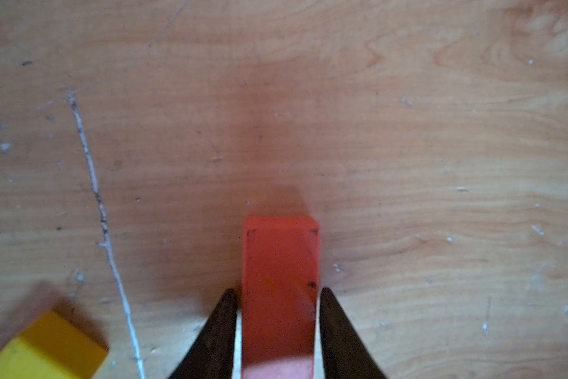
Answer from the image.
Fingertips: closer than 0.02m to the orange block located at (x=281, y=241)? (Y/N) N.
